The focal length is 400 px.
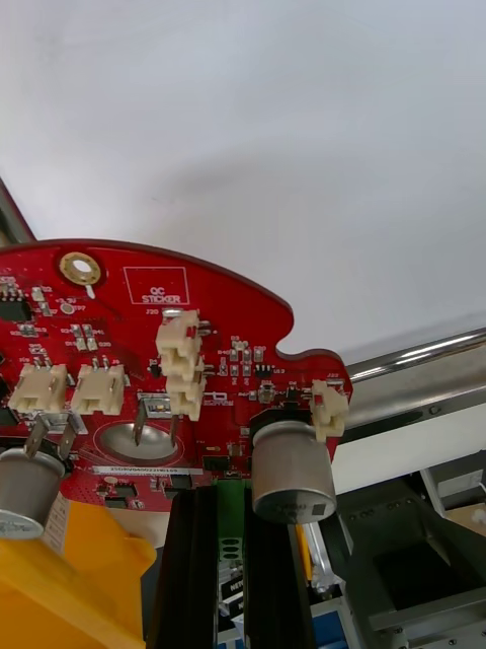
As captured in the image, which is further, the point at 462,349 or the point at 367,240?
the point at 462,349

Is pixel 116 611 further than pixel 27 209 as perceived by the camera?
Yes

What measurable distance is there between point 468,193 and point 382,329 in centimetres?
7.0

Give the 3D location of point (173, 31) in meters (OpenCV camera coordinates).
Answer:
(-0.017, -0.082, 0.115)

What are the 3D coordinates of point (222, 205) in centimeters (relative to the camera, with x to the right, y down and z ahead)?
(-0.4, -4.0, 14.6)

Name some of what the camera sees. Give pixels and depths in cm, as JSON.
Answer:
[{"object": "shiny metal tray", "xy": [430, 352], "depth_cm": 19.8}]

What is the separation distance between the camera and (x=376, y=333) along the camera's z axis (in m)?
0.196

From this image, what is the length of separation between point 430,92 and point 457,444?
0.760 ft

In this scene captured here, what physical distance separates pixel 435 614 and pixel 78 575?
1.095 feet

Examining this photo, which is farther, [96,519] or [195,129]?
[96,519]

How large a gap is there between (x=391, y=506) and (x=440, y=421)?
315mm

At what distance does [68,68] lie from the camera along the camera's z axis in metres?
0.116

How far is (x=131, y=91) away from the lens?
0.398ft

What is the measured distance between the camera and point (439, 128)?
0.468 ft

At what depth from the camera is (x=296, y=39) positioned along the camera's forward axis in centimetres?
12.0

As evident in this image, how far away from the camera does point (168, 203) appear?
14.3 cm

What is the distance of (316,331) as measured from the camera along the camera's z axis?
189mm

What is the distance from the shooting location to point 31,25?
109 millimetres
